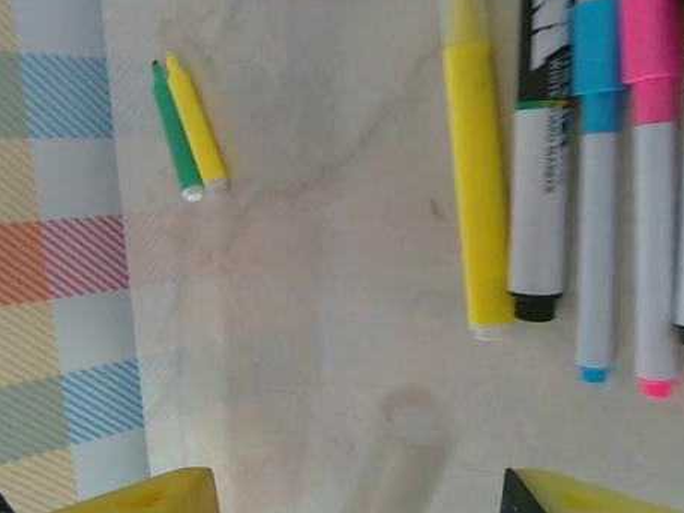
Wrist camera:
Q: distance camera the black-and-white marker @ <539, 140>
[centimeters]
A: 17.2 centimeters
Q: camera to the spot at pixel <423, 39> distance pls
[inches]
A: 8.9 inches
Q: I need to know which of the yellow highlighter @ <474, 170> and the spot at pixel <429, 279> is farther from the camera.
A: the spot at pixel <429, 279>
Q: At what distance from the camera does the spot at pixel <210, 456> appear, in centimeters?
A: 49.5 centimeters
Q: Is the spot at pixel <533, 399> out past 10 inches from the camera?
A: no
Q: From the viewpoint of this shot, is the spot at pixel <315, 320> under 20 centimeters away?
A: no
